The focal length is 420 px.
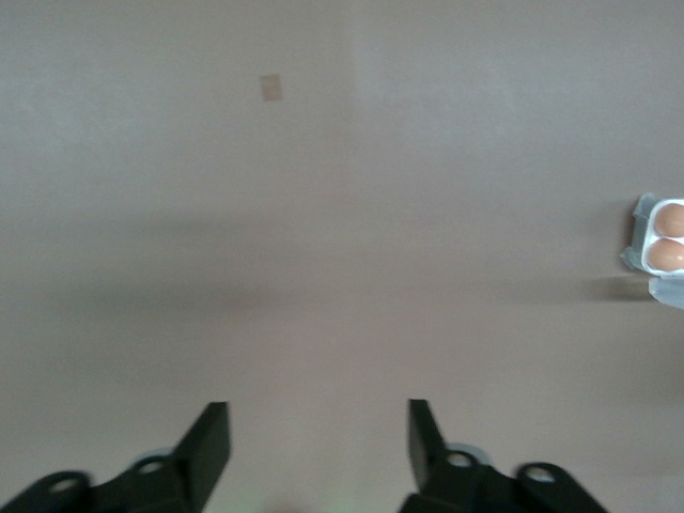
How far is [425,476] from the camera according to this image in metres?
0.119

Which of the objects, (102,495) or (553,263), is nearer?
(102,495)

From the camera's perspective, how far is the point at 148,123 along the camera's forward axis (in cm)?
50.7

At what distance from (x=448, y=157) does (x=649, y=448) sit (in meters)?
0.561

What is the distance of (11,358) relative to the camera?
581mm

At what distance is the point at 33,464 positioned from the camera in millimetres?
625

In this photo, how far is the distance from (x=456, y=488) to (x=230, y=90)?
1.662 feet

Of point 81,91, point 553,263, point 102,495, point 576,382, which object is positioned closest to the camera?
point 102,495

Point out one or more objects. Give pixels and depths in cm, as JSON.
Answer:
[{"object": "box", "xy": [641, 242], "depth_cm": 53.8}]

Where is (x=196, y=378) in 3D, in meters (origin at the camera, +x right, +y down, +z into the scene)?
(-0.215, 0.170, 0.596)

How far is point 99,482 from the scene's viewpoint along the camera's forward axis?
0.634 metres

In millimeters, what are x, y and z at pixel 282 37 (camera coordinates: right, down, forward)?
(-74, -264, 487)

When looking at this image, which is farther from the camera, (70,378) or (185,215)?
(70,378)

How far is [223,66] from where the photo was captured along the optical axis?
49.3 centimetres

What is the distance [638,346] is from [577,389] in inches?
4.18

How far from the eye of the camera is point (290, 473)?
641 millimetres

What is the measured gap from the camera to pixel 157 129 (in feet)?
1.671

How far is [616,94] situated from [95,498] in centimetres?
63.3
